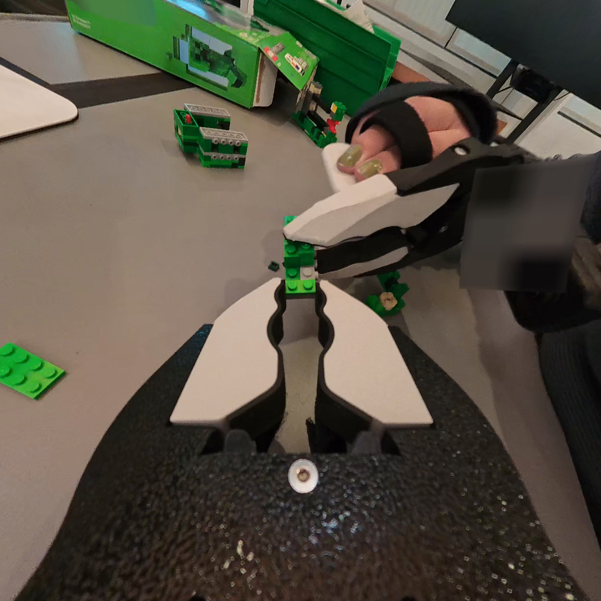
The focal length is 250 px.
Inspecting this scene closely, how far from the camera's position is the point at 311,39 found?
48.7cm

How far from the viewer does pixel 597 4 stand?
1.60m

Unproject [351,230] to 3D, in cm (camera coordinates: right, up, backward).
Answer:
(2.6, 3.5, -12.7)

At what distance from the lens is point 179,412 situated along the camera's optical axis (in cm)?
6.5

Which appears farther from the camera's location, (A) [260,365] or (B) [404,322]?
(B) [404,322]

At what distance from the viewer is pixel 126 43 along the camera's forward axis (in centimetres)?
35.9

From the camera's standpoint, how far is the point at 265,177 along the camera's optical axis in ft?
1.01

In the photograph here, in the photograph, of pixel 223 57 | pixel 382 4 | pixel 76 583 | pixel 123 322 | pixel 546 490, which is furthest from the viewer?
pixel 382 4

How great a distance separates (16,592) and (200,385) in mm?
115

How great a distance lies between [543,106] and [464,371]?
3.06m

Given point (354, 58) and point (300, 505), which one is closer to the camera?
point (300, 505)

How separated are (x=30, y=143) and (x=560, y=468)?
0.52m

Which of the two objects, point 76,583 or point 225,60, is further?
point 225,60

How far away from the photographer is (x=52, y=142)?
22.6 cm

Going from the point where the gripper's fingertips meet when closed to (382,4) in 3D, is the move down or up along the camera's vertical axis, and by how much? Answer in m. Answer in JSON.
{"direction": "up", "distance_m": 3.388}

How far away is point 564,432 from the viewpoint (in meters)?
0.23

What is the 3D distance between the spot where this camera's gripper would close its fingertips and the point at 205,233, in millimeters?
127

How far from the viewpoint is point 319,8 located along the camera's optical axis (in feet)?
1.49

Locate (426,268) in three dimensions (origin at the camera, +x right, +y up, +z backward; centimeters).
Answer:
(15.5, 3.9, -30.8)

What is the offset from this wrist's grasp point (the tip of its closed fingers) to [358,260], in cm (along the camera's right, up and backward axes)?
(3.6, 1.6, -1.5)

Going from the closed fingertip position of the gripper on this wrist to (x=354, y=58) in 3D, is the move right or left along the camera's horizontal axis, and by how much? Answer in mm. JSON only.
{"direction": "right", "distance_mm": 103}

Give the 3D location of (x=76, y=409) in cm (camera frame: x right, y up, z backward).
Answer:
(-11.3, -5.5, -12.8)

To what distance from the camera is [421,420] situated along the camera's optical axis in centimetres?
6.4

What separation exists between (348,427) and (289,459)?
24 millimetres

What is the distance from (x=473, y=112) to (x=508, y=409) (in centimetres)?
23.4

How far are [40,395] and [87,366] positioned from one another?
21mm

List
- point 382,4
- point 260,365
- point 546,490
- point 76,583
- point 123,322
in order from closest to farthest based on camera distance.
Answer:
1. point 76,583
2. point 260,365
3. point 123,322
4. point 546,490
5. point 382,4
